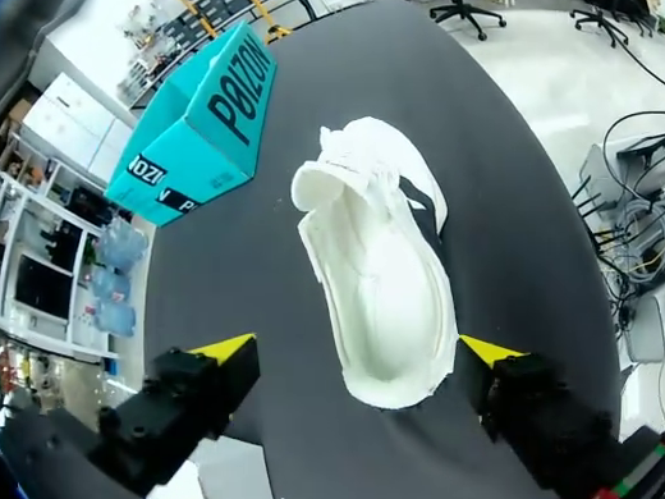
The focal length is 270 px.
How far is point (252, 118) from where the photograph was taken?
1.400 ft

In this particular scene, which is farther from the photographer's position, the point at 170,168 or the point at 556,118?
the point at 556,118

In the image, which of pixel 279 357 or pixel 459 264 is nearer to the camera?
pixel 459 264

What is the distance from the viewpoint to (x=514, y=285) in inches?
8.13

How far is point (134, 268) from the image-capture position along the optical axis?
2052 millimetres

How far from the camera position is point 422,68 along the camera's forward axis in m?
0.353

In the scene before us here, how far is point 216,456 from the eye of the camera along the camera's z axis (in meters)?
0.204

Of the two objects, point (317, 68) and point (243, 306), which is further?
point (317, 68)

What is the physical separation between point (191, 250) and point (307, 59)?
0.480 m

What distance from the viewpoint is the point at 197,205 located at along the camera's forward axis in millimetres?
447

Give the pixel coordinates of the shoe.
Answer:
[379,265]

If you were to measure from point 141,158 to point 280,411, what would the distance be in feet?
1.293

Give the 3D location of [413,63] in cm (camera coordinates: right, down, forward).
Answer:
(13.3, -31.9, 36.6)

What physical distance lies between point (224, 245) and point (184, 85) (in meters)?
0.546

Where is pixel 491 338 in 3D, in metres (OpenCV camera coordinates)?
(0.141, 0.081, 0.201)

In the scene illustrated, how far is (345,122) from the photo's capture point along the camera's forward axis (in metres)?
0.370

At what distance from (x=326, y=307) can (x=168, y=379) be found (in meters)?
0.226

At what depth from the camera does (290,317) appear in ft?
0.968
